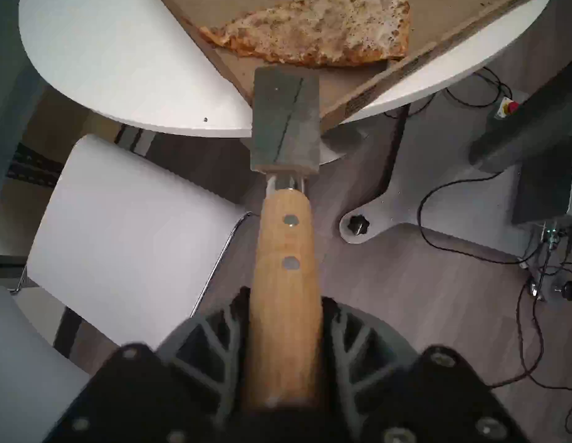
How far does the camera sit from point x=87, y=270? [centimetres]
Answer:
61.1 centimetres.
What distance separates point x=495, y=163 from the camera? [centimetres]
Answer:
80.2 centimetres.
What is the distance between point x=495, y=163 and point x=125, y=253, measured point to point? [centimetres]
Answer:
98.1 centimetres.
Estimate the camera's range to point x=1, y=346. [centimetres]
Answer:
43.1 centimetres.
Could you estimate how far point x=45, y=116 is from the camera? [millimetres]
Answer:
812 millimetres.
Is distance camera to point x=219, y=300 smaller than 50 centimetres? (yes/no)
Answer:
No.
